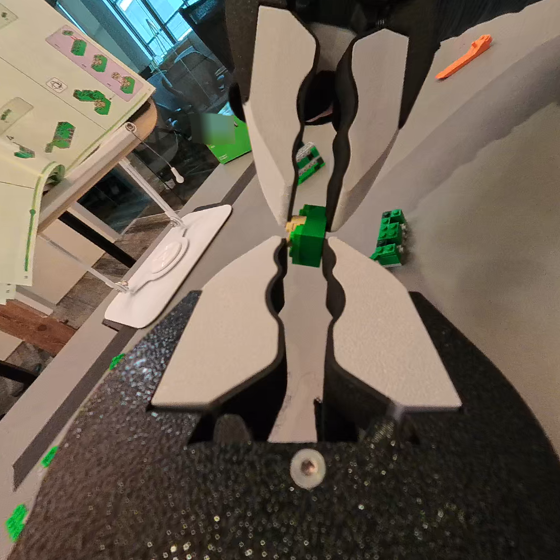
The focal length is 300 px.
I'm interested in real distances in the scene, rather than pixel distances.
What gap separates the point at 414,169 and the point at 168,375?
294mm

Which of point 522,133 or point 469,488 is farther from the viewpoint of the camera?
point 522,133

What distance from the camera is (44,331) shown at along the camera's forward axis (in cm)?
211.9

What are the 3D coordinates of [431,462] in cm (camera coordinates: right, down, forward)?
(2.6, 3.1, 5.1)

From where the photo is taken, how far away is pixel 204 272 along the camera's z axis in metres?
0.40

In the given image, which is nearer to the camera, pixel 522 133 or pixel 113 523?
pixel 113 523

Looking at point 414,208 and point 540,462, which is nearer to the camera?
point 540,462

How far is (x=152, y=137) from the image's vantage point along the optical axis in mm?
3148

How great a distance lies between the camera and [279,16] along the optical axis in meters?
0.12

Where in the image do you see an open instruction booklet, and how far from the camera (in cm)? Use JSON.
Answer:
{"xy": [27, 99], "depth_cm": 35.6}

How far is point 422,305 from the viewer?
0.09 meters

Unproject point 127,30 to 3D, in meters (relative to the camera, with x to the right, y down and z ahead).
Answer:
(-2.312, -3.876, 4.542)

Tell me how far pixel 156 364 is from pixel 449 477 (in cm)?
6.4

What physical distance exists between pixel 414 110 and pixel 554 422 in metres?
0.35

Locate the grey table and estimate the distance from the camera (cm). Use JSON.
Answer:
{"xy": [525, 291], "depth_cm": 16.0}

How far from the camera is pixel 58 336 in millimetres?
2178

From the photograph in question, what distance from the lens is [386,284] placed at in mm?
96

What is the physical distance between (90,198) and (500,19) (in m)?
3.93

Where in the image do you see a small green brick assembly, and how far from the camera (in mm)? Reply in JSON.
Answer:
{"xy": [307, 244], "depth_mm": 126}

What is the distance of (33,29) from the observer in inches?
14.56
